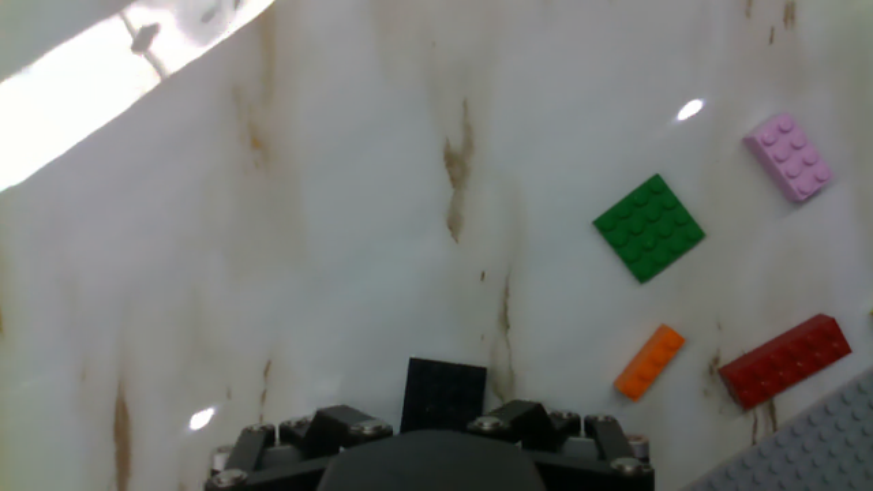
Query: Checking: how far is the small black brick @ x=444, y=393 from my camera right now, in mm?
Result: Approximately 246 mm
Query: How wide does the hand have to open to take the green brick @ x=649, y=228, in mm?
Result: Approximately 32 mm
